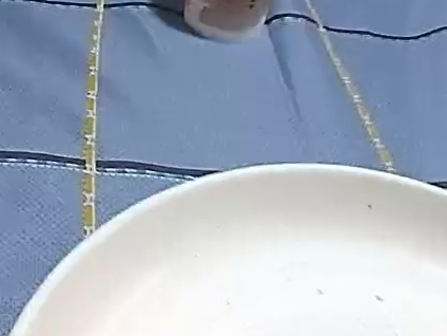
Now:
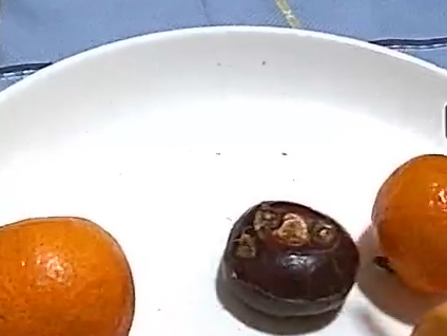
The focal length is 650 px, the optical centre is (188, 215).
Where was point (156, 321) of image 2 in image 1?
out of view
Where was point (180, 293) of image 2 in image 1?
out of view
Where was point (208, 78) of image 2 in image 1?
[317, 215]
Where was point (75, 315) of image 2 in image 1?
out of view
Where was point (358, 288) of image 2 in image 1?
out of view
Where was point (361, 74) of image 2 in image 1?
out of view
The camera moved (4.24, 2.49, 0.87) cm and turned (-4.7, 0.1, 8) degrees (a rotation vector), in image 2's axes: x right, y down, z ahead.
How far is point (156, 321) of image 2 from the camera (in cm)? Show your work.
In image 1: out of view, so can't triangulate
Depth: about 19.4 cm
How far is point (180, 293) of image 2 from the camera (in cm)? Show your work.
In image 1: out of view, so can't triangulate
Depth: about 20.1 cm
